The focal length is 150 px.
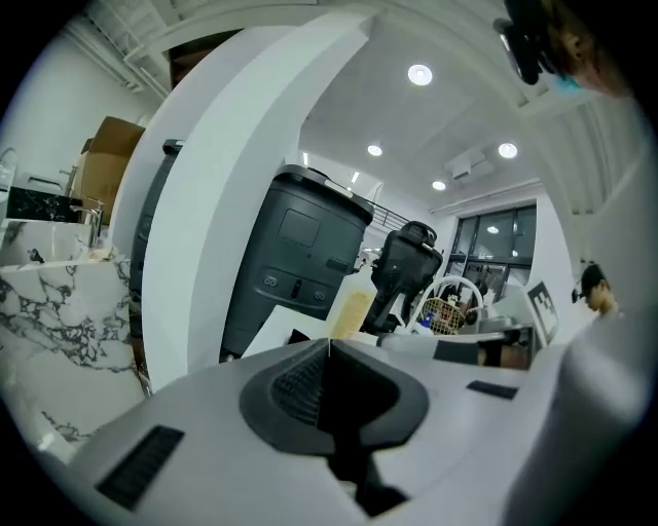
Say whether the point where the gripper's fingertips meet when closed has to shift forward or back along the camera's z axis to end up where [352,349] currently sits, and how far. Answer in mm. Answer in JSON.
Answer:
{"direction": "back", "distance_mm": 20}

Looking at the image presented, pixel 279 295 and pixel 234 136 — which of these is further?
pixel 279 295

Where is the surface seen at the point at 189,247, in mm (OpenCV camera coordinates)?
(-333, -36, 297)

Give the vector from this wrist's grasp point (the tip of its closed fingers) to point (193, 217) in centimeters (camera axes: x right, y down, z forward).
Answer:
(-33.0, -16.1, 18.4)

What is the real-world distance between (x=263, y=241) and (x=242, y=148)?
0.370 m

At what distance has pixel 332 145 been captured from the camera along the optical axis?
515.1cm

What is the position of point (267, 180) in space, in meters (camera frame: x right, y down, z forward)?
(-0.218, -0.293, 0.495)

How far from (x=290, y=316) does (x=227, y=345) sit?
40.6 cm

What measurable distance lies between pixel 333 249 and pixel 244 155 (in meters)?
0.491

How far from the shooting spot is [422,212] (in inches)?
243.65

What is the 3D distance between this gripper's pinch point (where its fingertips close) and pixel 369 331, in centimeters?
104.8

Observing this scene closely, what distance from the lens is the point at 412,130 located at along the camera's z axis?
12.066ft

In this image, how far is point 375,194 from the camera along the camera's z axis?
611.6 centimetres

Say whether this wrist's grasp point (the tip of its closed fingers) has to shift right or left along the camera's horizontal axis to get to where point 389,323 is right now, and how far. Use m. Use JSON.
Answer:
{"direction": "right", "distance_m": 0.407}

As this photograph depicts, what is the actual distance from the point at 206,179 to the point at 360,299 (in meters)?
0.511

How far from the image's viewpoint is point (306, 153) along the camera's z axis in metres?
5.523

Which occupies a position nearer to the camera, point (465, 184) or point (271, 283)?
point (271, 283)

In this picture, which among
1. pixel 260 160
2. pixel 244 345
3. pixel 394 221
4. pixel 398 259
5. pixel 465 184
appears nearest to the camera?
pixel 260 160

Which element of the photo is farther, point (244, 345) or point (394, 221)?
point (394, 221)

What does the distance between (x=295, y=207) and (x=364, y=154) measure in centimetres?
616.4

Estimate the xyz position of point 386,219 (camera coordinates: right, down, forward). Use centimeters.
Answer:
(243.0, -183.0, 626.6)

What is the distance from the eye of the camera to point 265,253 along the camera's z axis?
0.610m

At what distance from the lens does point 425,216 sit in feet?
20.343

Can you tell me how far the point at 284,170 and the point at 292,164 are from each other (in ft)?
0.131

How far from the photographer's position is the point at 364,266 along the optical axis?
1.508 ft

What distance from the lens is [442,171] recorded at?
439.4 cm

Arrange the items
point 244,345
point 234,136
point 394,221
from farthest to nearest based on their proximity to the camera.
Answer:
1. point 394,221
2. point 244,345
3. point 234,136
